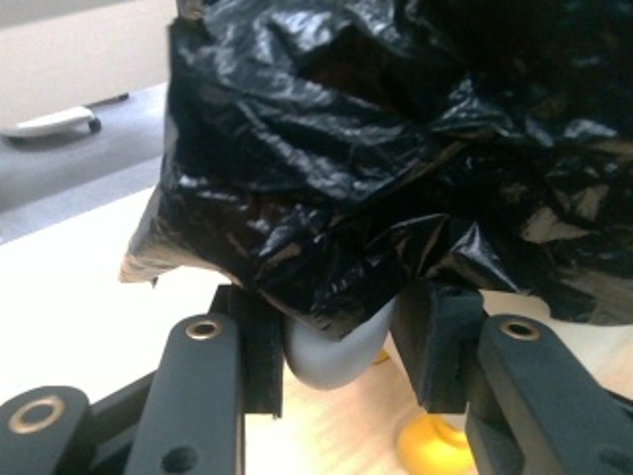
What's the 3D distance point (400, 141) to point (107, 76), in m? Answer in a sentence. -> They're about 1.463 meters apart.
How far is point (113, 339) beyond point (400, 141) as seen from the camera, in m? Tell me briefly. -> By about 0.247 meters.
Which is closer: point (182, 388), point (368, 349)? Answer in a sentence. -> It's point (182, 388).
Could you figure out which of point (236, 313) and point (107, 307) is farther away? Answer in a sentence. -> It would be point (107, 307).
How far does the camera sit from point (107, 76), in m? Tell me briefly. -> 1.280 meters, roughly.
